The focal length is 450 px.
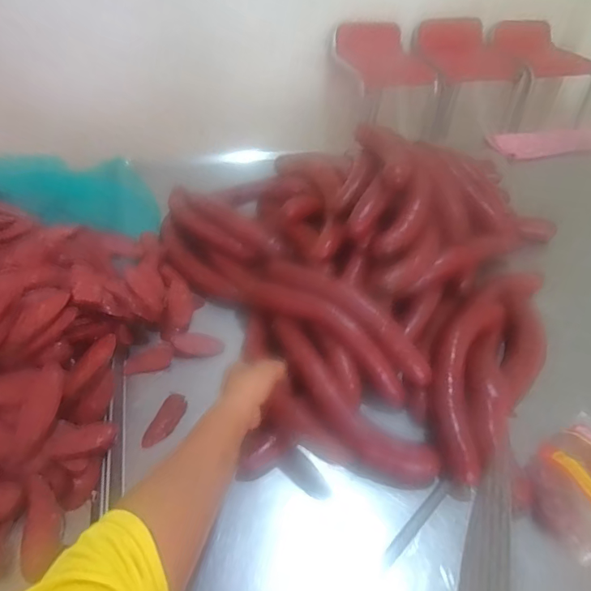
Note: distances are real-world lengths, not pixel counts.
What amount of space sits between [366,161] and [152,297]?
416 mm

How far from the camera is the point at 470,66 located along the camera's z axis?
2472mm

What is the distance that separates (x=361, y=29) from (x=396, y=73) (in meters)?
0.262

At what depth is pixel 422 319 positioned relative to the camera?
678mm

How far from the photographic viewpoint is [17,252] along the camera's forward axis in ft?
1.912

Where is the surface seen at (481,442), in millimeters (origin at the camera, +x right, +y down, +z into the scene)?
(214, 171, 538)

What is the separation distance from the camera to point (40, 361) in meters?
0.519

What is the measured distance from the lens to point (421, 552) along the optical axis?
50.7 cm

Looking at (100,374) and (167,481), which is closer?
(167,481)

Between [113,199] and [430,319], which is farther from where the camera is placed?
[113,199]

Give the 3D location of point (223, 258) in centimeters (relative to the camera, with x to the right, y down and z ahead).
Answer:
(-12.7, -6.5, 78.4)

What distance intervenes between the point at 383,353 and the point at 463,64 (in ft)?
7.883

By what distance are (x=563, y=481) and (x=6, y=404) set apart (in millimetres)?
627

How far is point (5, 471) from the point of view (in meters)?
0.473

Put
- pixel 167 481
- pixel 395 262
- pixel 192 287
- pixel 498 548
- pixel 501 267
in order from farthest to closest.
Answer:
pixel 501 267 → pixel 192 287 → pixel 395 262 → pixel 167 481 → pixel 498 548

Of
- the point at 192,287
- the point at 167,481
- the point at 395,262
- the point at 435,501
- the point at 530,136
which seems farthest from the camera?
the point at 530,136

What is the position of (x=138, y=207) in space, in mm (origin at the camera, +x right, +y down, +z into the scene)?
(-354, -196, 999)

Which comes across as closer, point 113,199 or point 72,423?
point 72,423

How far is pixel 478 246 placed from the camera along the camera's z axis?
2.505 feet

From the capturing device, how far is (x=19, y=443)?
487 millimetres

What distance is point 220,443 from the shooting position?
0.415 meters

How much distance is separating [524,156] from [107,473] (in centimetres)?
131.3

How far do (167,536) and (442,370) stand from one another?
0.394 m
